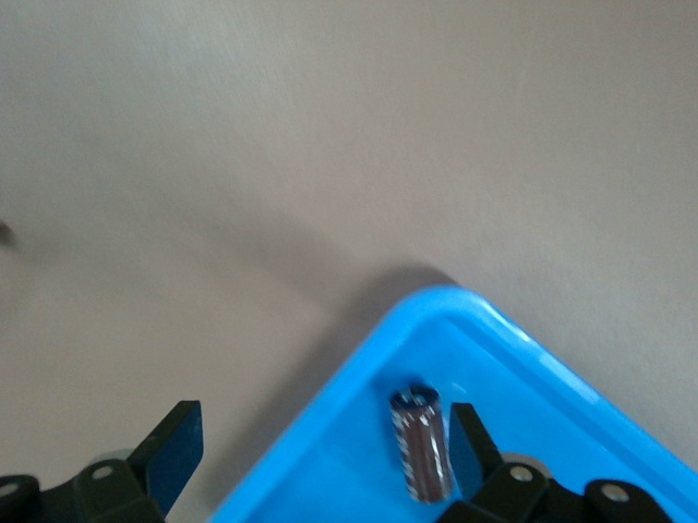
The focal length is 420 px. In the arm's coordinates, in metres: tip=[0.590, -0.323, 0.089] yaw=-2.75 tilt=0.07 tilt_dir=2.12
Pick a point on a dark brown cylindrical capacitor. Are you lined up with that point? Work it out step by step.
Dark brown cylindrical capacitor: pixel (416, 405)
Spot straight below the gripper: (333, 343)
Gap right in the image ≈ 0.046 m
Gap up in the image ≈ -0.029 m
Image right, in the arm's axes = (cos(yaw), sin(yaw)) = (cos(-2.75), sin(-2.75)) = (-0.924, -0.382)
Image up, in the arm's axes = (-sin(yaw), cos(yaw)) = (0.382, -0.924)
Move = gap right × image right + gap up × image up = 0.046 × (-0.924, -0.382) + (-0.029) × (0.382, -0.924) = (-0.054, 0.009) m
New position = tip + move = (0.590, -0.323) + (-0.054, 0.009) = (0.536, -0.314) m
Distance to move = √((-0.054)² + 0.009²) = 0.055 m
Lined up (within 0.02 m)? 0.055 ≥ 0.02, so no
